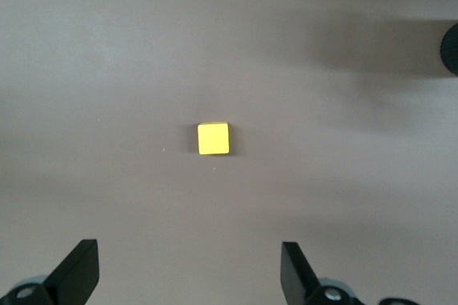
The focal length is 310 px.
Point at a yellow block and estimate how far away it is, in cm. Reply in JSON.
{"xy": [214, 134], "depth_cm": 51.3}
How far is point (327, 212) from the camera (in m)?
0.569
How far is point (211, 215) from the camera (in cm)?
58.1
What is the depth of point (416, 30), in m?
0.521
